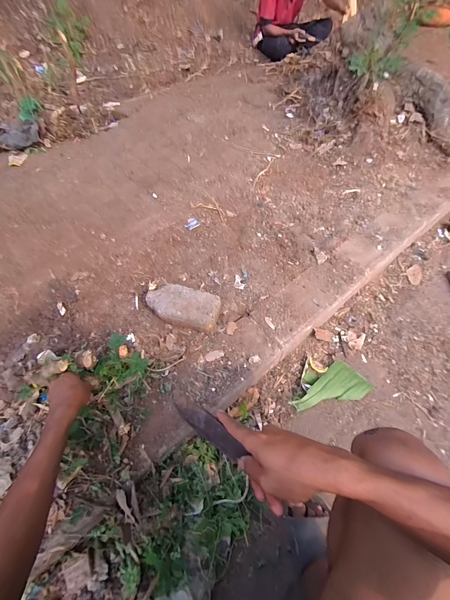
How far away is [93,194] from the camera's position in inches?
43.80

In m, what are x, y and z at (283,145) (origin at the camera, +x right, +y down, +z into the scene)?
(0.298, -0.782, 1.387)

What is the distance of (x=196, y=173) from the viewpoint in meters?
1.222

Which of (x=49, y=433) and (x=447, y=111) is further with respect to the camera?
(x=447, y=111)

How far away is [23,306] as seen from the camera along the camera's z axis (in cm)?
83.6

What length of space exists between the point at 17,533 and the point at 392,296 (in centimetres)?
114.0

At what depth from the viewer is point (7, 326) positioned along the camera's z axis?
31.57 inches

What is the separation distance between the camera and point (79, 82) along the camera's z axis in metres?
1.786

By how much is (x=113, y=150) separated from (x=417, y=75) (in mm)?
1555

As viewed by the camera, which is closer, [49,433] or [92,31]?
[49,433]

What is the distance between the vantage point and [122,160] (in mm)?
1236

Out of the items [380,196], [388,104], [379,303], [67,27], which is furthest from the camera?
[67,27]

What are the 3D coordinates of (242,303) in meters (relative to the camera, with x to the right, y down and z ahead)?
(0.055, 0.011, 0.834)

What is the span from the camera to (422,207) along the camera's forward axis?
1106 millimetres

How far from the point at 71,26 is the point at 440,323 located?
287.6cm

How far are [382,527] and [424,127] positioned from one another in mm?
1712

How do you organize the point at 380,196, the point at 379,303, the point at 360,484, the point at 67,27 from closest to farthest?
1. the point at 360,484
2. the point at 379,303
3. the point at 380,196
4. the point at 67,27

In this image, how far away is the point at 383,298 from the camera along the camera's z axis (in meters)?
0.994

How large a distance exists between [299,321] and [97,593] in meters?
0.757

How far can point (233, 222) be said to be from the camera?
106.0 cm

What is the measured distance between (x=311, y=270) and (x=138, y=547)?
2.749ft

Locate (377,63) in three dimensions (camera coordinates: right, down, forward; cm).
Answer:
(68.8, -106.6, 123.3)

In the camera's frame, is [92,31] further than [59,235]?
Yes
